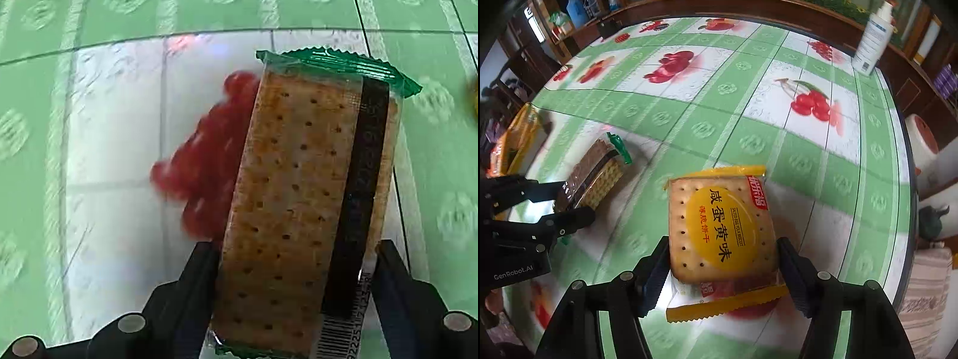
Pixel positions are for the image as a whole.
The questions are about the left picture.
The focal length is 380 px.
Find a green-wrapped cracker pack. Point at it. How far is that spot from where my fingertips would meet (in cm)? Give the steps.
Where the fingertips would meet: pixel (293, 251), depth ~ 13.1 cm
Green-wrapped cracker pack: pixel (305, 204), depth ~ 10.5 cm
Forward = object depth - fingertip depth = 10.5 - 13.1 = -2.6 cm
Right of the fingertips ~ 0.3 cm
Down from the fingertips ~ -2.0 cm
Straight-line distance = sqrt(forward**2 + right**2 + down**2) = sqrt((-2.6)**2 + 0.3**2 + (-2.0)**2) = 3.3 cm
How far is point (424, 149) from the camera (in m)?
0.152
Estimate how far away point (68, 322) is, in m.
0.114
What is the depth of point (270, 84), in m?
0.113
